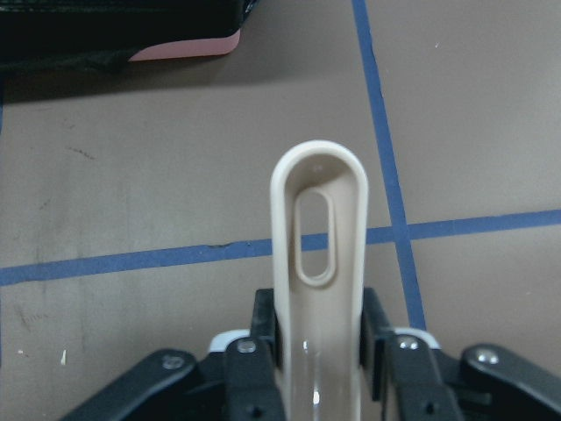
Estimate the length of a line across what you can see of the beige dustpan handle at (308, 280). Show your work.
Physical size: about 3.1 cm
Edge pixels: (274, 280), (362, 280)
Size in pixels = 362 - 274 = 88 px
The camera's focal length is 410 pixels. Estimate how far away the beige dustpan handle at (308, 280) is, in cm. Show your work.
Distance = focal length * physical size / size in pixels = 410 * 3.1 / 88 = 14.4 cm
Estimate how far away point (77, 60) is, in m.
0.245
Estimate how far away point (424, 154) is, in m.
0.265
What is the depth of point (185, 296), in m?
0.234
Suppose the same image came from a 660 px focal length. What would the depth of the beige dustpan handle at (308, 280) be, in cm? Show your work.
Distance = focal length * physical size / size in pixels = 660 * 3.1 / 88 = 23.2 cm
